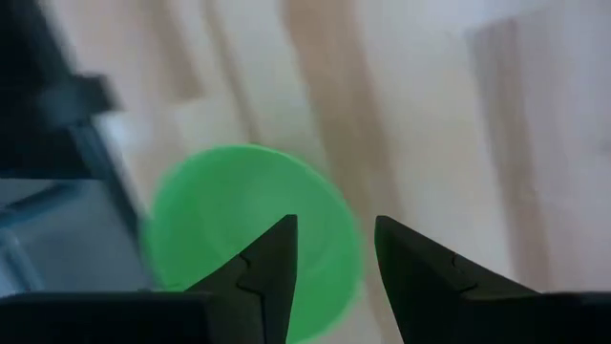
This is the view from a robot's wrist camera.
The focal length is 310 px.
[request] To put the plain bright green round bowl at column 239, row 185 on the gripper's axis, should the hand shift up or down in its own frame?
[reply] Down.
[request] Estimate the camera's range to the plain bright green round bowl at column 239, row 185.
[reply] 0.198 m.
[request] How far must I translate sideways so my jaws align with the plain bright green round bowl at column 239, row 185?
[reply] Left: 0.054 m.
